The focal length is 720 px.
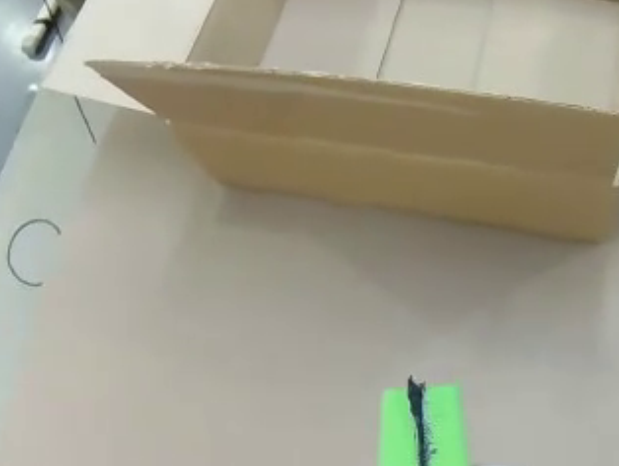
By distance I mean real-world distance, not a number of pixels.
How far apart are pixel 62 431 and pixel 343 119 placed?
386 millimetres

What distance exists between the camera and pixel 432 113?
40.2 cm

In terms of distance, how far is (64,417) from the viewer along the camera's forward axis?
0.609 metres

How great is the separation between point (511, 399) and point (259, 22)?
0.430 m

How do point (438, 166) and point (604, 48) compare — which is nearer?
point (438, 166)

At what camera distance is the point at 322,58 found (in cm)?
68.5

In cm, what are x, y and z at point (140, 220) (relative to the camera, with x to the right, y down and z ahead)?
(-16.1, -1.2, 66.8)

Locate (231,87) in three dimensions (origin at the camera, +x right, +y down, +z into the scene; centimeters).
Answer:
(-4.9, -9.0, 43.8)

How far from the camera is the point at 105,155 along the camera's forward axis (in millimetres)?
712

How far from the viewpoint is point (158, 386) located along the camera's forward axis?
1.955 ft

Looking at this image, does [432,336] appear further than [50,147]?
No

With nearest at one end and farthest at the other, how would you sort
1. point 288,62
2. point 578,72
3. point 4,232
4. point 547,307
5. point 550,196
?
1. point 550,196
2. point 547,307
3. point 578,72
4. point 288,62
5. point 4,232

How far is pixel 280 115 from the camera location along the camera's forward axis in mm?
465

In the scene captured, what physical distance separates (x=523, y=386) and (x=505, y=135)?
210 millimetres

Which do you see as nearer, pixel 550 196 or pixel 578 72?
pixel 550 196

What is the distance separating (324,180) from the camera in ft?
1.869

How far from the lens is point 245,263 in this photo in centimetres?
61.8

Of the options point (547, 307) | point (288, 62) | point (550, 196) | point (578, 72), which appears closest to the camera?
point (550, 196)

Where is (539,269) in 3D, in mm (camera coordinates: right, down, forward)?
(181, 29, 545)

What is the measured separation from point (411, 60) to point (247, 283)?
258 millimetres

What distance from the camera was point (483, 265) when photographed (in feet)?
1.834

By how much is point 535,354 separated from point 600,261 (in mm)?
92

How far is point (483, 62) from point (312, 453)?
37.7cm
